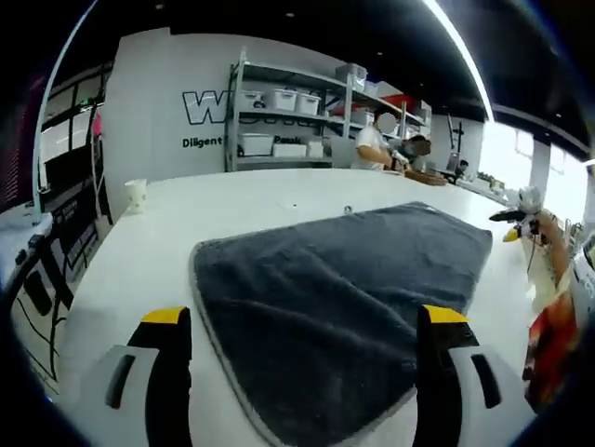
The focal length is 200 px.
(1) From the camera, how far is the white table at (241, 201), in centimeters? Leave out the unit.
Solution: 51.3
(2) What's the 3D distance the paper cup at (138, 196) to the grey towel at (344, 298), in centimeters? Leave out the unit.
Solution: 53.3
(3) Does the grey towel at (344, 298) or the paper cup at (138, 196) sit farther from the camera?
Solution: paper cup
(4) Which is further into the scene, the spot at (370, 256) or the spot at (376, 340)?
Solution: spot at (370, 256)
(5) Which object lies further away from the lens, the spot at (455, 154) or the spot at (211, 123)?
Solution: spot at (211, 123)
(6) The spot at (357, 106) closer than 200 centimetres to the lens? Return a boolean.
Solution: False
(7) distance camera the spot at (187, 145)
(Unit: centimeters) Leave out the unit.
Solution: 205.7
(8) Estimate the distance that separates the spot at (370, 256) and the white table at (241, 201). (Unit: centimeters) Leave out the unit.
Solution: 36.5
